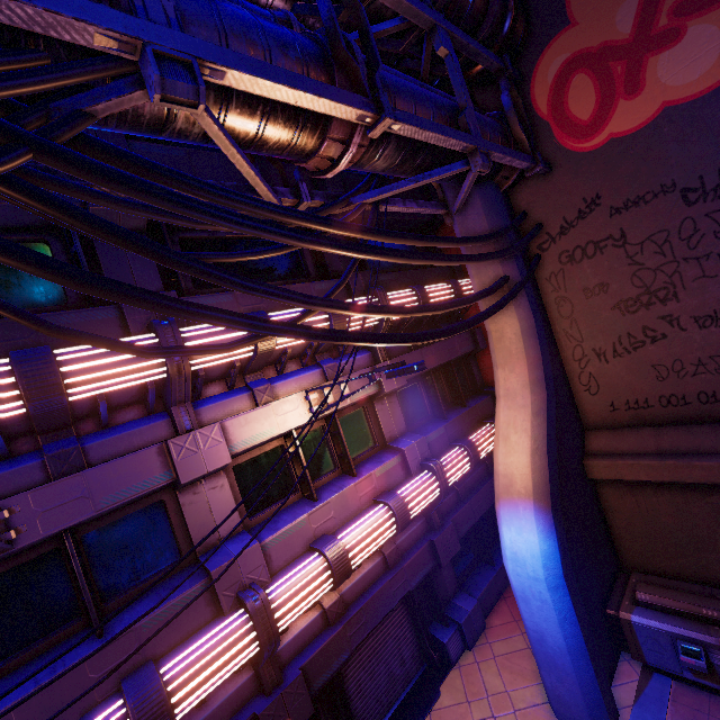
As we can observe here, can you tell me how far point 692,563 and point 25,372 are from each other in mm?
12697

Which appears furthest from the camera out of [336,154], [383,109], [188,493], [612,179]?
[612,179]

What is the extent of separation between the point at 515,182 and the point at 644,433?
21.7ft

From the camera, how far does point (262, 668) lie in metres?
6.16

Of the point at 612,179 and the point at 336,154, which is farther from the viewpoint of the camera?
the point at 612,179

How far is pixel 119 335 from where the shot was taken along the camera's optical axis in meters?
5.81

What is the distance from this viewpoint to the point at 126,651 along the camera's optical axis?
5086mm

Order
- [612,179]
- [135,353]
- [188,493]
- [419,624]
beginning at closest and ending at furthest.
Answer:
[135,353] → [188,493] → [612,179] → [419,624]

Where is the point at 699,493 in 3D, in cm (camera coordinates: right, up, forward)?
(707, -278, 750)

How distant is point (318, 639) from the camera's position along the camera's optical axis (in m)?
7.07

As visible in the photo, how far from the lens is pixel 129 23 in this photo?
2621mm

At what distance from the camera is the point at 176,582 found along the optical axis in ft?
19.3

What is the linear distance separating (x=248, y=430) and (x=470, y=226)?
6.61m

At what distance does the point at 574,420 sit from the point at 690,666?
4.79 metres

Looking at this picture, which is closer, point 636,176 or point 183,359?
point 183,359

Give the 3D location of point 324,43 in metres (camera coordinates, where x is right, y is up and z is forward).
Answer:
(-0.43, 3.83, 4.36)

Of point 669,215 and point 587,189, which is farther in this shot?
point 587,189

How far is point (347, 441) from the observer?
29.9 ft

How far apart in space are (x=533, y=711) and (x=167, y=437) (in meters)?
9.14

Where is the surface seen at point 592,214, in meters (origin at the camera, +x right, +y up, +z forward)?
(5.17, 3.24, 8.02)

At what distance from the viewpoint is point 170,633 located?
5.45 m

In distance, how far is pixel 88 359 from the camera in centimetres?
504

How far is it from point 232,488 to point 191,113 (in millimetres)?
6075
